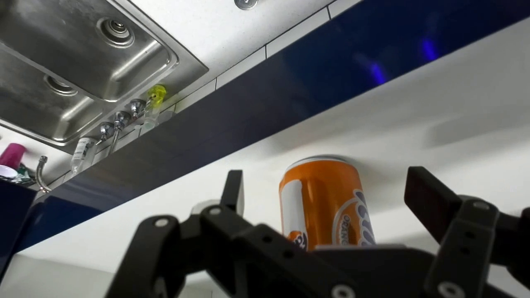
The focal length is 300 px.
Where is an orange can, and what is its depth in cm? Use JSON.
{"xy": [325, 203], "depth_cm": 17.4}
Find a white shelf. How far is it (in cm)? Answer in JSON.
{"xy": [136, 206], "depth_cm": 25.0}
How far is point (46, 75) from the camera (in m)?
1.064
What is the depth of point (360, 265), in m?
0.090
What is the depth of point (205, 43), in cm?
87.4
